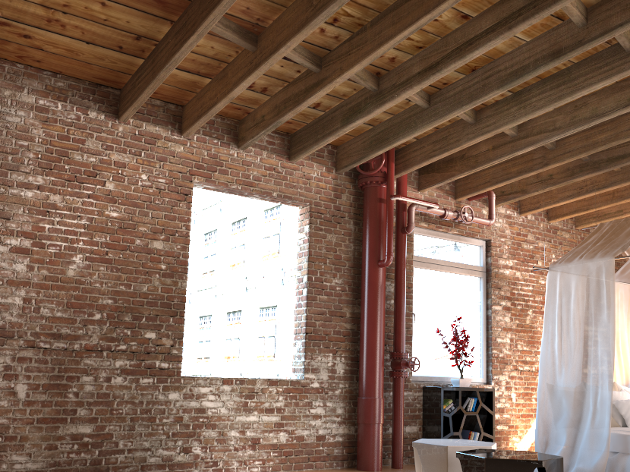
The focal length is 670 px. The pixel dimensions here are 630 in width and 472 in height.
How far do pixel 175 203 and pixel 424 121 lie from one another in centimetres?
238

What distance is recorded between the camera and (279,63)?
557 centimetres

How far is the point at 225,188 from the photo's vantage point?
21.5 ft

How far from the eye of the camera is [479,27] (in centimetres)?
484

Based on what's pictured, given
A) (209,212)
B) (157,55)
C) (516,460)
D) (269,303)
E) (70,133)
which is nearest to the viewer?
(516,460)

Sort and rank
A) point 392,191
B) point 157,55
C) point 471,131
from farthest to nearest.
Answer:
point 392,191
point 471,131
point 157,55

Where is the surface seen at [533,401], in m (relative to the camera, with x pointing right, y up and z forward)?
(2.80, -2.11, 8.39)

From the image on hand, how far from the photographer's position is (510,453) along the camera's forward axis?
12.9 feet

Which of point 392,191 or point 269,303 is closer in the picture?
point 392,191

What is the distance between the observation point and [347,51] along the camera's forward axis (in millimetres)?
5165

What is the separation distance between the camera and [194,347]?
3539 cm

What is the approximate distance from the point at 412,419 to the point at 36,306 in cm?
409

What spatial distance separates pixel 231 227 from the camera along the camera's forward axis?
33.6 meters

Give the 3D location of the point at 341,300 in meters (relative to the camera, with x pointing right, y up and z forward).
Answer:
(0.29, -0.68, 7.00)

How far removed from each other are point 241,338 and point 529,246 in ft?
77.0

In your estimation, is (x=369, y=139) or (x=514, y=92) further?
(x=369, y=139)

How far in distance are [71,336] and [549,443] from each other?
15.1ft

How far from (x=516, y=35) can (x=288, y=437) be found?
4.09 meters

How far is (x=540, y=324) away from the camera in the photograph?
28.5 ft

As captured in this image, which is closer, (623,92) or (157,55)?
(157,55)

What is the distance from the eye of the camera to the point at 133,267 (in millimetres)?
5851

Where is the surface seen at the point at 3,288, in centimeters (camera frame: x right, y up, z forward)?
(-243, -41, 526)

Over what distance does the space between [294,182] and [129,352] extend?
2.39 metres
